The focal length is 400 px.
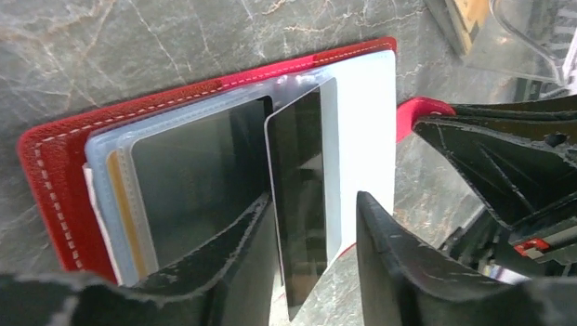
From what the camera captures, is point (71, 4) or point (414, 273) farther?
point (71, 4)

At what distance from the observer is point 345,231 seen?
19.4 cm

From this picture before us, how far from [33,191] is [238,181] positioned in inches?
2.41

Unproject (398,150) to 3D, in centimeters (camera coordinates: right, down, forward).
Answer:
(6.5, -0.7, 23.3)

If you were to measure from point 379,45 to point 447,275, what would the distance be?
0.140m

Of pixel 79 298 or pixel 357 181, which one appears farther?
pixel 357 181

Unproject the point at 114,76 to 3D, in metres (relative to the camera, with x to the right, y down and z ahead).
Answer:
(-0.046, -0.023, 0.111)

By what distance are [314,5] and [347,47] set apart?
0.027m

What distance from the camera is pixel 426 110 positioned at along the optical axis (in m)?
0.227

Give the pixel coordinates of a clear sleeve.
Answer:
(190,169)

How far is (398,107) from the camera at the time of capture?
8.59 inches

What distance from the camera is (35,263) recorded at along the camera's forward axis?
0.111 meters

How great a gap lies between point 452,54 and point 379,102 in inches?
4.12

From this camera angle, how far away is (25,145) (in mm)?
100

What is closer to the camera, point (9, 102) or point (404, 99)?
point (9, 102)

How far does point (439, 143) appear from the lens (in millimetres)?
226

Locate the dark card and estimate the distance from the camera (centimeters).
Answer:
(292, 169), 14.7 centimeters

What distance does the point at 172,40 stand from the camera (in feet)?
0.391

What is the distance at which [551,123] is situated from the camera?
17.5cm
